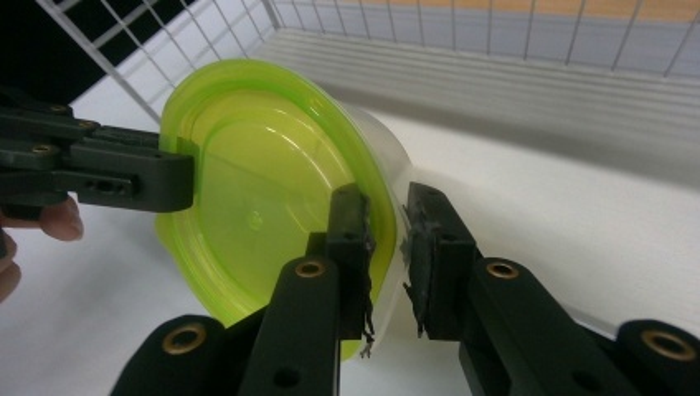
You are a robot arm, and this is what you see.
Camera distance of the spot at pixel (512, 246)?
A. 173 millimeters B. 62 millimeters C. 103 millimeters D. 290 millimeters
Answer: A
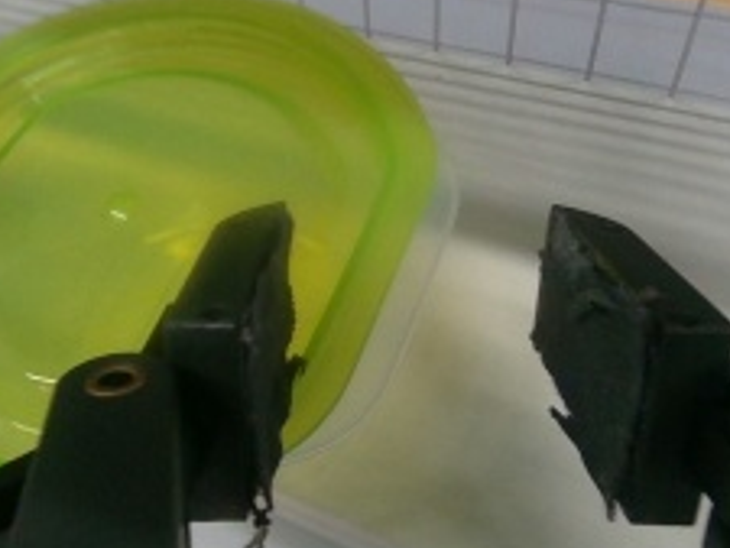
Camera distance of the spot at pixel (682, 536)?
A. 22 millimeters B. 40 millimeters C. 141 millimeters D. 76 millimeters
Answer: C
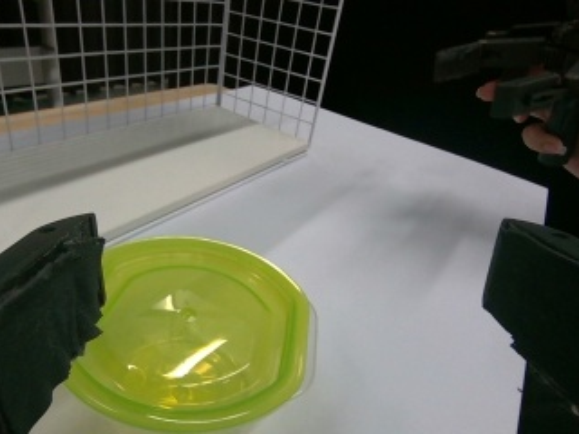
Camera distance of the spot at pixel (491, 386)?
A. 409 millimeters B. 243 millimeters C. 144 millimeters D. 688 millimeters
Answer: B
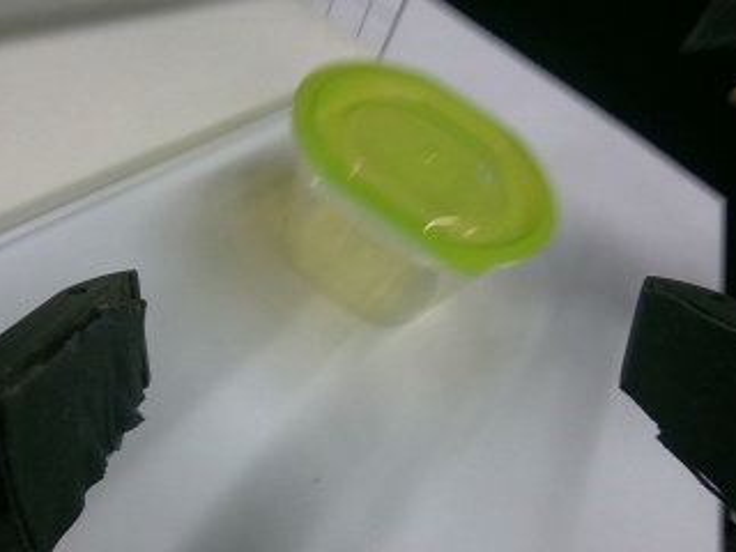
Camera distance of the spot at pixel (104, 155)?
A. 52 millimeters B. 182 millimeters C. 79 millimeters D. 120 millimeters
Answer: B
